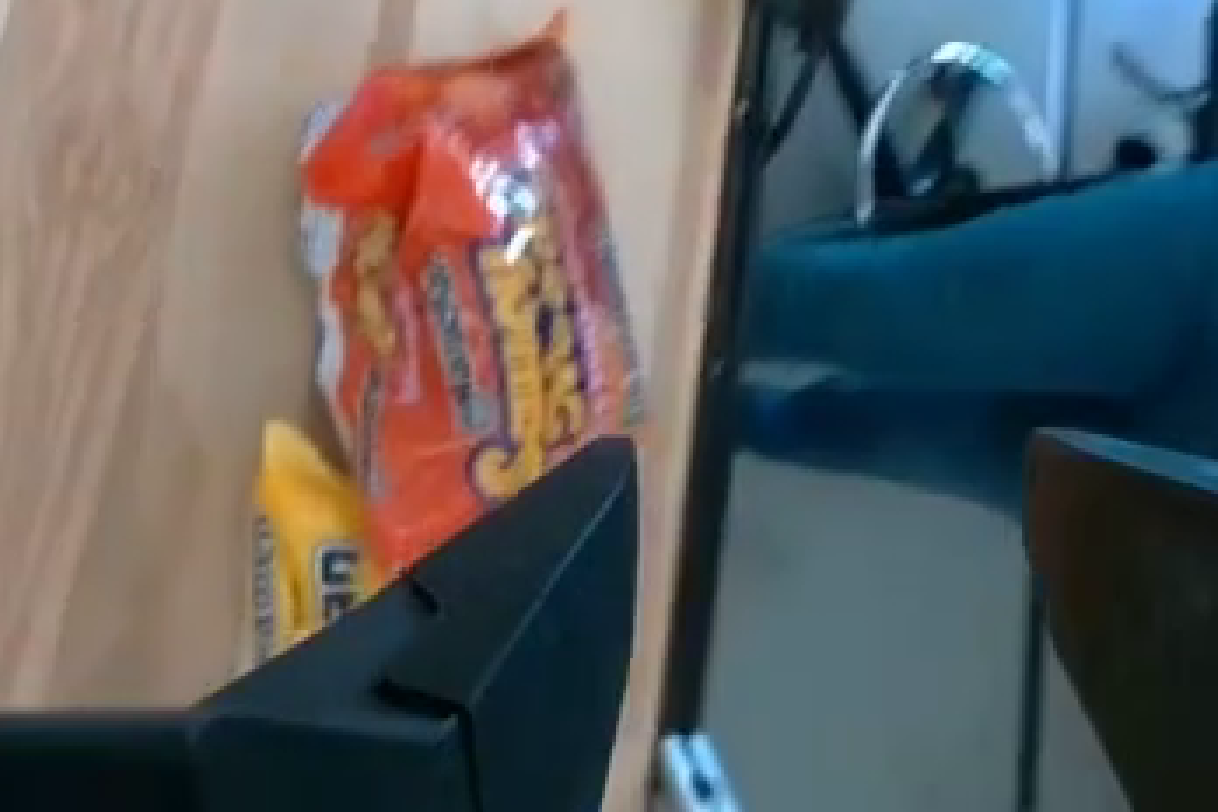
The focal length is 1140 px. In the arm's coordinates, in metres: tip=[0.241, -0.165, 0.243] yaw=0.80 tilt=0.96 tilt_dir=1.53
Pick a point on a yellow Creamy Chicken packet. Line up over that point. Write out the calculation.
Yellow Creamy Chicken packet: at (320, 575)
Spot straight below the gripper: (49, 531)
Offset right in the image ≈ 0.049 m
Offset up in the image ≈ -0.011 m
Image right, in the arm's axes = (cos(yaw), sin(yaw)) = (cos(0.80), sin(0.80)) = (0.697, 0.717)
Image up, in the arm's axes = (-sin(yaw), cos(yaw)) = (-0.717, 0.697)
Move = offset right * image right + offset up * image up = 0.049 * (0.697, 0.717) + (-0.011) * (-0.717, 0.697) = (0.042, 0.027) m
Goal = tip + move = (0.241, -0.165) + (0.042, 0.027) = (0.283, -0.138) m
Length of the move = sqrt(0.042^2 + 0.027^2) = 0.050 m
Already lined up (within 0.02 m)? 0.050 >= 0.02, so no
